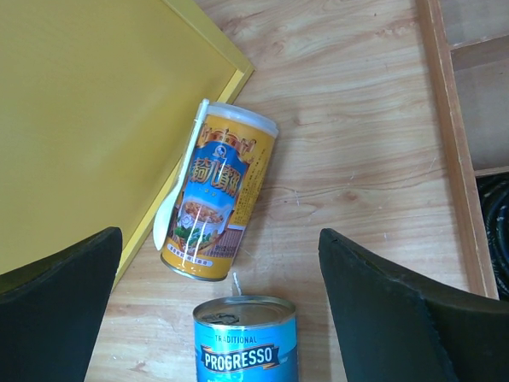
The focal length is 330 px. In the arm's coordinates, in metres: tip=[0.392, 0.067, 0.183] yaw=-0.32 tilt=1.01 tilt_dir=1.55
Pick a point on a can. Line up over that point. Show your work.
Can: at (244, 332)
Where the gripper would land: (303, 229)
Gap right in the picture ≈ -0.024 m
Gap up in the picture ≈ -0.072 m
Picture right, in the arm's axes = (cos(yaw), sin(yaw)) = (cos(-0.32), sin(-0.32)) = (0.949, -0.315)
Picture up, in the arm's axes = (-sin(yaw), cos(yaw)) = (0.315, 0.949)
Move = gap right × picture right + gap up × picture up = -0.024 × (0.949, -0.315) + (-0.072) × (0.315, 0.949) = (-0.045, -0.061) m
Goal = tip + move = (0.392, 0.067) + (-0.045, -0.061) = (0.347, 0.006) m
Distance to move = √((-0.045)² + (-0.061)²) = 0.076 m
Lined up already (within 0.02 m)? 0.076 ≥ 0.02, so no
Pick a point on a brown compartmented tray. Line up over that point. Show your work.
Brown compartmented tray: at (464, 24)
Where the gripper would land: (303, 229)
Gap right in the picture ≈ 0.127 m
Gap up in the picture ≈ 0.157 m
Picture right, in the arm's axes = (cos(yaw), sin(yaw)) = (cos(-0.32), sin(-0.32)) = (0.949, -0.315)
Picture up, in the arm's axes = (-sin(yaw), cos(yaw)) = (0.315, 0.949)
Move = gap right × picture right + gap up × picture up = 0.127 × (0.949, -0.315) + 0.157 × (0.315, 0.949) = (0.170, 0.109) m
Goal = tip + move = (0.392, 0.067) + (0.170, 0.109) = (0.562, 0.176) m
Distance to move = √(0.170² + 0.109²) = 0.202 m
Lined up already (within 0.02 m)? 0.202 ≥ 0.02, so no
